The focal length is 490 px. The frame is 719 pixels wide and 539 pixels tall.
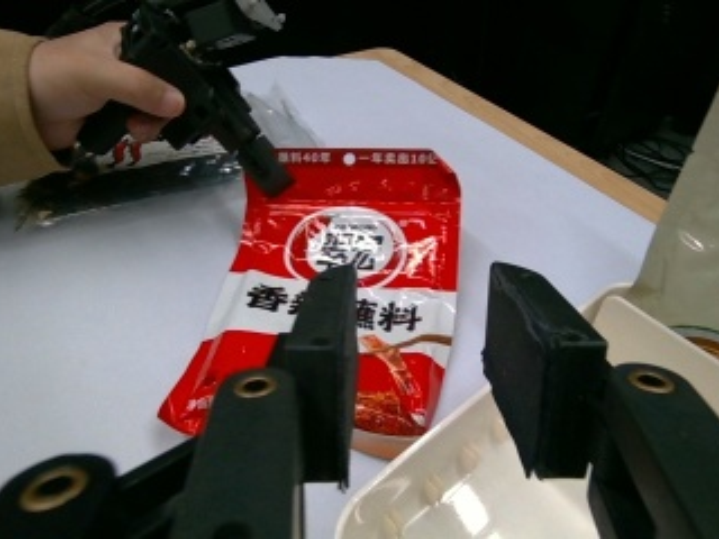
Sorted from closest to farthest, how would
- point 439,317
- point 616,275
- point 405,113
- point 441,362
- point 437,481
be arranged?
point 437,481, point 441,362, point 439,317, point 616,275, point 405,113

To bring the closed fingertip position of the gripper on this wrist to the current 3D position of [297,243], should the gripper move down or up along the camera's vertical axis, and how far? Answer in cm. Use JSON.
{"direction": "up", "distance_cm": 2.5}

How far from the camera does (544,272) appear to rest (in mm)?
355

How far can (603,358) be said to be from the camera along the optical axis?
0.231ft

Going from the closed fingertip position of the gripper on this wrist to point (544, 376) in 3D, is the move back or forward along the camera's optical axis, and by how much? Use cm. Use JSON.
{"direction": "back", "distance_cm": 4.0}

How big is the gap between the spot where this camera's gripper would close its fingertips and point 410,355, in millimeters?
172

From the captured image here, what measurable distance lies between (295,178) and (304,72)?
30.2cm

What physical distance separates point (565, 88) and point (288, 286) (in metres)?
1.534

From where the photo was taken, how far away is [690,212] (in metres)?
0.234

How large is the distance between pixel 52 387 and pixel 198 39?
22.4 cm

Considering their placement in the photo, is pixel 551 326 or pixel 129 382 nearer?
pixel 551 326

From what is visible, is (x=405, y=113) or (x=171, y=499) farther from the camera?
(x=405, y=113)

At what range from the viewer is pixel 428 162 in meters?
0.353

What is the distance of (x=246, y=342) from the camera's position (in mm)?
283

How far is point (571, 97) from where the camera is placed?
1.550 metres

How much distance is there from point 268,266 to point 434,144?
232mm

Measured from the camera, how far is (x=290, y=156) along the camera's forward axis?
1.178 ft

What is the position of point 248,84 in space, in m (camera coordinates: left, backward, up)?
(0.129, -0.576, 0.217)

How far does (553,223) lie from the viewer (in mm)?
399

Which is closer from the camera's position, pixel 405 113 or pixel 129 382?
pixel 129 382

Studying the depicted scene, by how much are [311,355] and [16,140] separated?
1.100 ft

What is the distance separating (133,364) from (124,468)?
0.064 metres

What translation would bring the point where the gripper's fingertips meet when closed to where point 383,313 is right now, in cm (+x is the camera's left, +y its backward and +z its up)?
(-0.2, -20.1, -2.1)

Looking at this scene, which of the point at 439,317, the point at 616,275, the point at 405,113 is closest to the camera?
the point at 439,317

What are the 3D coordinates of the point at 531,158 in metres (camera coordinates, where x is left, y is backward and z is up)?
(-0.170, -0.474, 0.110)

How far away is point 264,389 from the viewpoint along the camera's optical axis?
6.9cm

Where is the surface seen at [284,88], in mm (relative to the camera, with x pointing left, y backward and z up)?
(87, -573, 211)
